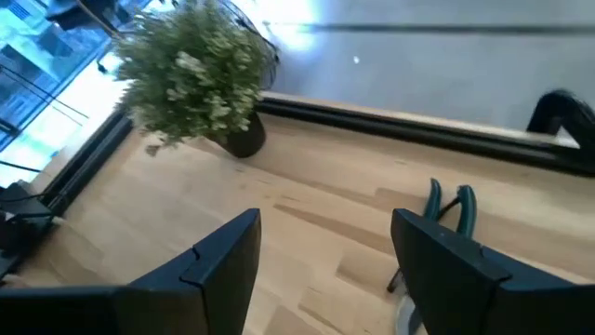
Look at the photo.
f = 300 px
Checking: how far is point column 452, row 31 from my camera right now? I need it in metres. About 1.664 metres.
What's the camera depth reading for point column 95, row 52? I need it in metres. About 2.990 metres.
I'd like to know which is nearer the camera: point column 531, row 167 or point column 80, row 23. Point column 531, row 167.
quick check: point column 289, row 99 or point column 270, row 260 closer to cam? Point column 270, row 260.
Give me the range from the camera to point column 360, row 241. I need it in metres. About 0.334 metres.
